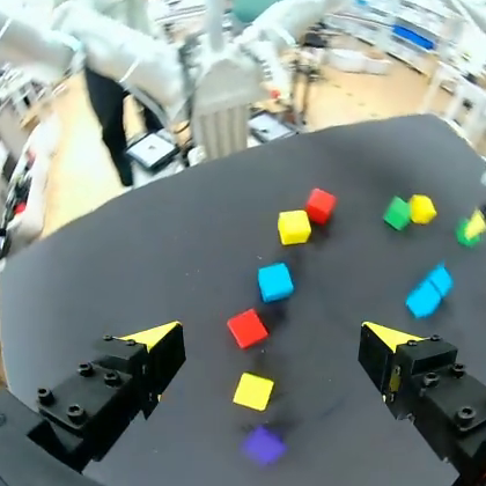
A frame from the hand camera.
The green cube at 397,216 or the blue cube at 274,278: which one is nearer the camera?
blue cube

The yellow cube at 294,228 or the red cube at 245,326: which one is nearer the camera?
red cube

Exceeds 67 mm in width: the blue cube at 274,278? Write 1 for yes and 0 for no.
0

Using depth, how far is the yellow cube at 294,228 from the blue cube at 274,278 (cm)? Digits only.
6.5

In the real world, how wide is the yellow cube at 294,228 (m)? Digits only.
0.037

